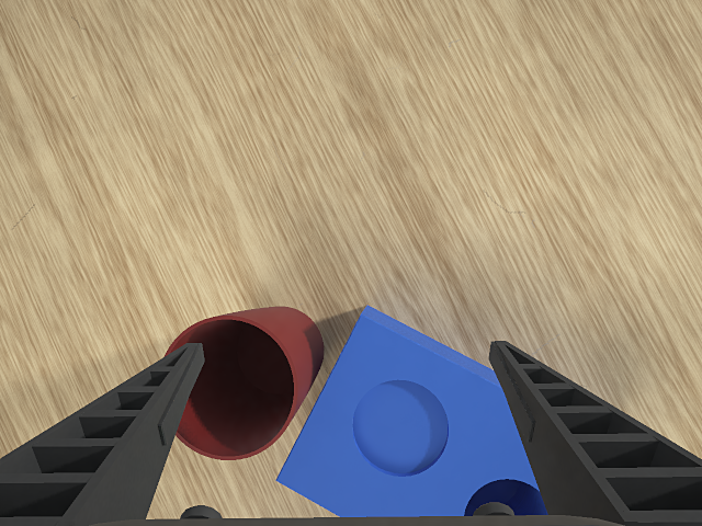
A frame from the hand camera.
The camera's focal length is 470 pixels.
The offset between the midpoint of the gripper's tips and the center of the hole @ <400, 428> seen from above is 4.4 centimetres.
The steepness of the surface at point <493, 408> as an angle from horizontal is 0°.
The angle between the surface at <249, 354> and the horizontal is 0°.
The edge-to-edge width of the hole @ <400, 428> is 3.8 centimetres.
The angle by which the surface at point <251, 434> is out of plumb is 1°.
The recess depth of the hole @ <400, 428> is 0.3 centimetres.
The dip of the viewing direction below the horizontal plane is 85°.
